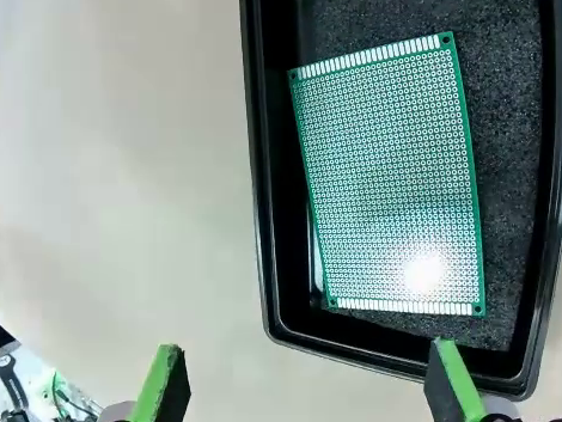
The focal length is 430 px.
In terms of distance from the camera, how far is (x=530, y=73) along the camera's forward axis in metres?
0.143

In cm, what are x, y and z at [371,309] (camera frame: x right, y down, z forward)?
(4.4, 4.8, 20.4)

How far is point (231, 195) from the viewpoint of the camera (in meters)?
0.248

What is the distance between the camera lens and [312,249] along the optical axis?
0.219 meters

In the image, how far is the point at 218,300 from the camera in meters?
0.278

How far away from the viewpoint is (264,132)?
0.191 metres

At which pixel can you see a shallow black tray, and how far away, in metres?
(268, 152), 0.193 metres

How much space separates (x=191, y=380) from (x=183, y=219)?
0.139 m

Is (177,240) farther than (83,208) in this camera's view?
No

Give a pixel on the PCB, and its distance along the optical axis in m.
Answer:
(392,176), 0.182 m

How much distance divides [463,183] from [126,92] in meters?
0.225

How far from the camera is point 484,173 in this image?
163 mm

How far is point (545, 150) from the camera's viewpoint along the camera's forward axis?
141 millimetres

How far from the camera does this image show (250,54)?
7.28 inches

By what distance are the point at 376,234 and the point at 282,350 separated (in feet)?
0.358

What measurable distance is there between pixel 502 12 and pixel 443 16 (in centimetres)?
2.5

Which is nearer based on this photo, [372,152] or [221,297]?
[372,152]

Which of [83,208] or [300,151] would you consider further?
[83,208]

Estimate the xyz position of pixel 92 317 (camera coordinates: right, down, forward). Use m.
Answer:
(-0.186, 0.103, 0.387)
